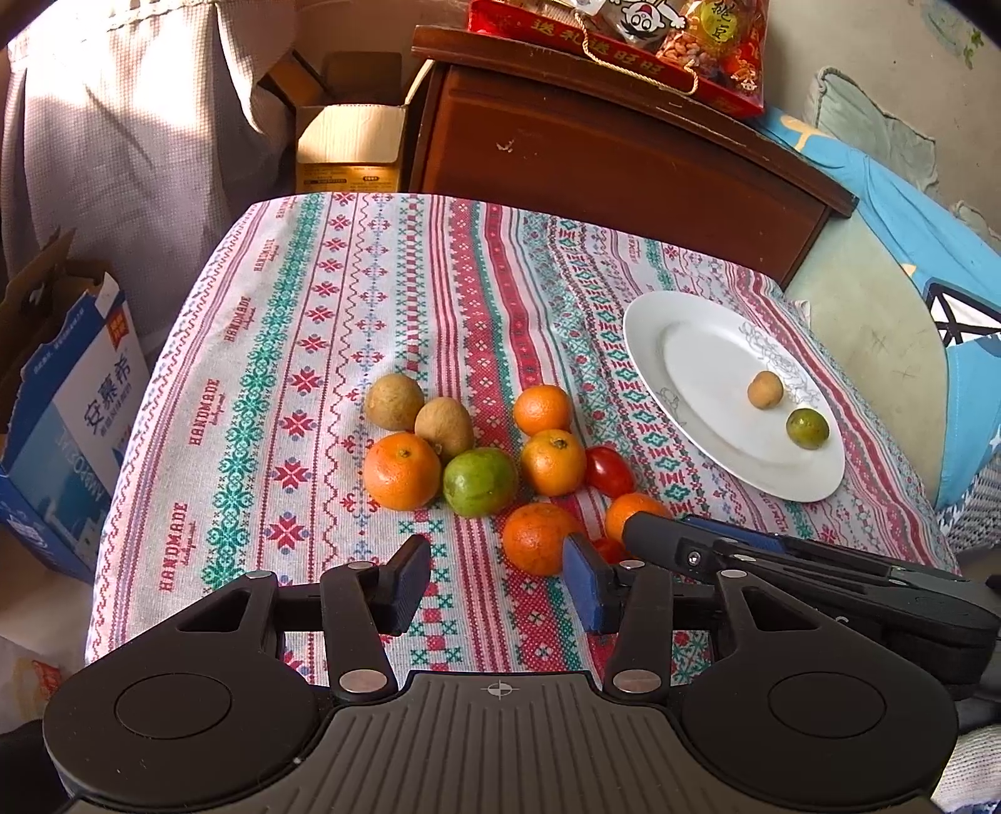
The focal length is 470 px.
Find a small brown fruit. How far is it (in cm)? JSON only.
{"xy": [394, 402], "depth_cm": 20.3}
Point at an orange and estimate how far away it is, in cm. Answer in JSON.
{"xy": [401, 473], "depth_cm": 18.1}
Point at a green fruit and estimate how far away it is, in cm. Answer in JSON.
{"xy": [481, 479], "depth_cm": 18.7}
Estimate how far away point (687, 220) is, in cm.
41.7
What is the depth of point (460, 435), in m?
0.203
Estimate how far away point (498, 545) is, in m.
0.197
